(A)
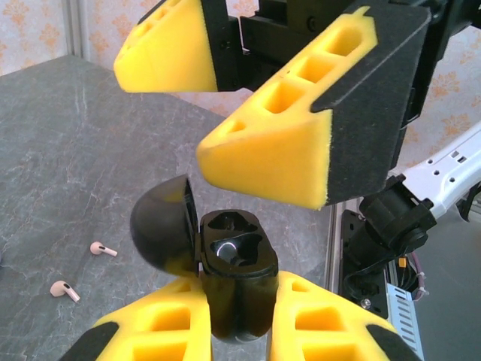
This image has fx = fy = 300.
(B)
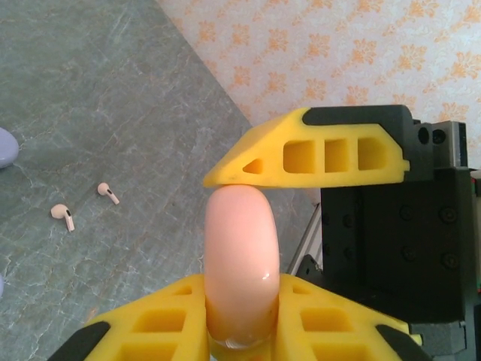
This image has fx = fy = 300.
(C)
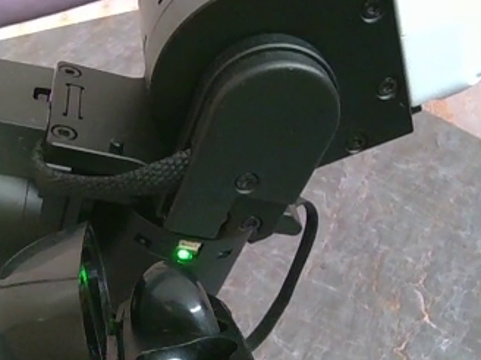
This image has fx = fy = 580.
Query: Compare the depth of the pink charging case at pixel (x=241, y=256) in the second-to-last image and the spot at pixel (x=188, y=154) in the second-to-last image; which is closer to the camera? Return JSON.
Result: {"value": "pink charging case at pixel (x=241, y=256) in the second-to-last image"}
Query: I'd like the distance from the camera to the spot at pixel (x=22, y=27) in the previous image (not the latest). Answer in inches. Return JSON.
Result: {"value_in": 16.3}
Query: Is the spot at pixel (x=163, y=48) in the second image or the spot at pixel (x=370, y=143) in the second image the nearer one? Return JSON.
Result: {"value": "spot at pixel (x=370, y=143) in the second image"}
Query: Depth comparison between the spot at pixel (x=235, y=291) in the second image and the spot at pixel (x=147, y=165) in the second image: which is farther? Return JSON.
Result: {"value": "spot at pixel (x=147, y=165) in the second image"}
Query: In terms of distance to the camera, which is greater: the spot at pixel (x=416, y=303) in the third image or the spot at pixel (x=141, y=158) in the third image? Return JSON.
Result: {"value": "spot at pixel (x=416, y=303) in the third image"}
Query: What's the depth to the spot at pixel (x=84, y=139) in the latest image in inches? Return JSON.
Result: {"value_in": 6.2}
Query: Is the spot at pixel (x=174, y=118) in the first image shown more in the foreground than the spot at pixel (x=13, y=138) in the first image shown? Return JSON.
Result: {"value": false}
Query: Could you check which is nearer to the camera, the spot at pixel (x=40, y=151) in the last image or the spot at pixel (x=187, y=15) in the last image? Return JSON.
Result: {"value": "spot at pixel (x=187, y=15) in the last image"}
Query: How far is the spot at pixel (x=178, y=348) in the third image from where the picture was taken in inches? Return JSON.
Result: {"value_in": 3.2}
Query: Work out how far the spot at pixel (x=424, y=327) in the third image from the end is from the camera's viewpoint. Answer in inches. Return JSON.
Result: {"value_in": 16.6}
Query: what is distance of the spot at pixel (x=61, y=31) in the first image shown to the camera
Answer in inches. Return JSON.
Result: {"value_in": 28.1}
